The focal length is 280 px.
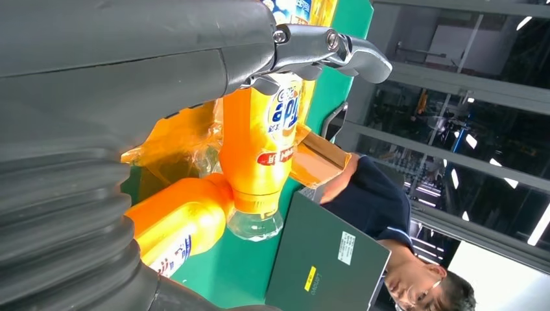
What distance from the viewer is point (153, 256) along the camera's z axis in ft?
0.727

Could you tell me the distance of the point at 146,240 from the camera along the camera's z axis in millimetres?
217
